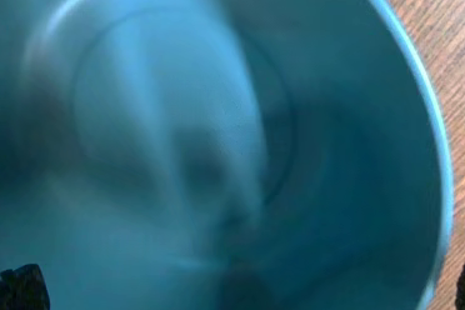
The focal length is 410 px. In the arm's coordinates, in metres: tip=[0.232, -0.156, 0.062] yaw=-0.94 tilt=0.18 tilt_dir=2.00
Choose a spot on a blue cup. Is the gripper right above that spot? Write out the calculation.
Blue cup: at (144, 120)
Spot straight below the gripper: (274, 160)
Gap right in the picture ~ -0.054 m
Gap up in the picture ~ 0.013 m
Picture right, in the arm's axes = (cos(yaw), sin(yaw)) = (cos(-0.94), sin(-0.94)) = (0.590, -0.808)
Picture up, in the arm's axes = (-sin(yaw), cos(yaw)) = (0.808, 0.590)
Move = gap right * picture right + gap up * picture up = -0.054 * (0.590, -0.808) + 0.013 * (0.808, 0.590) = (-0.021, 0.051) m
New position = tip + move = (0.232, -0.156) + (-0.021, 0.051) = (0.211, -0.105) m
Length of the move = sqrt((-0.021)**2 + 0.051**2) = 0.055 m
Lined up (within 0.02 m)? 0.055 >= 0.02, so no
